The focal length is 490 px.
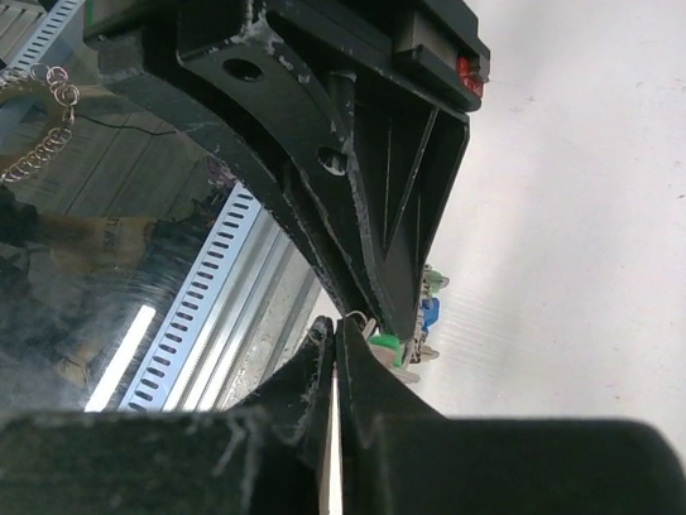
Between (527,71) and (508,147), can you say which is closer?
(508,147)

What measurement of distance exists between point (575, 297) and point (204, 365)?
1.057 feet

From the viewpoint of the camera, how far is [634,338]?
0.390m

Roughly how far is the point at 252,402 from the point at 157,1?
0.083m

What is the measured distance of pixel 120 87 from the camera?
0.116m

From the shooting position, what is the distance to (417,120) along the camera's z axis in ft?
0.492

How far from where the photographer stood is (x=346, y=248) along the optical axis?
0.146 m

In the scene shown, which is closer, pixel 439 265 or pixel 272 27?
pixel 272 27

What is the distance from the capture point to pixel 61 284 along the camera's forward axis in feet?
1.569

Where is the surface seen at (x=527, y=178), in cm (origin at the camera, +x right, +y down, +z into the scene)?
(17.2, -7.4, 46.1)

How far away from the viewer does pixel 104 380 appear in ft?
1.417

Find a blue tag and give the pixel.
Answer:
(431, 312)

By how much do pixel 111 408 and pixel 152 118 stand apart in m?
0.318

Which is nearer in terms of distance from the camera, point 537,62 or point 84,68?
point 537,62

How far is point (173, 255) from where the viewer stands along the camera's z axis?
47.6cm

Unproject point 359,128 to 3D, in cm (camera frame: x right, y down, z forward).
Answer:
(0.5, -3.7, 14.2)

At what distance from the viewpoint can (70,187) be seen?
52.7 centimetres

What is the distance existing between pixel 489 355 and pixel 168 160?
1.239ft
